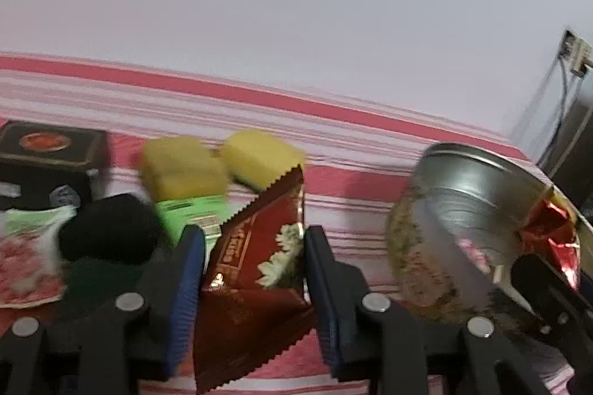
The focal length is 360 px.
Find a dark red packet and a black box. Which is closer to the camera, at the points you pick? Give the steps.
Dark red packet: pixel (254, 311), depth ≈ 9.9 cm
Black box: pixel (35, 167), depth ≈ 20.6 cm
Comparison: 9.9 < 20.6
Closer to the camera: dark red packet
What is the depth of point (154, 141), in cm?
28.5
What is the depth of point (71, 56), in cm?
47.8
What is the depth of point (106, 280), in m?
0.161
